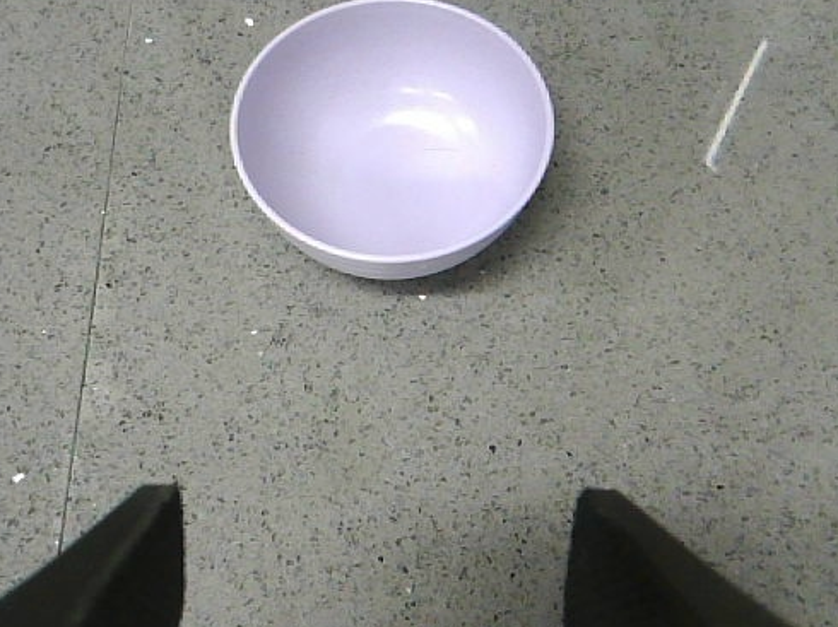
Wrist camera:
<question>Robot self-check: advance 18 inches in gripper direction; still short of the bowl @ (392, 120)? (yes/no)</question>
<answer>no</answer>
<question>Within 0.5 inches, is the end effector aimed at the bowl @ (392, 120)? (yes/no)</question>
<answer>no</answer>
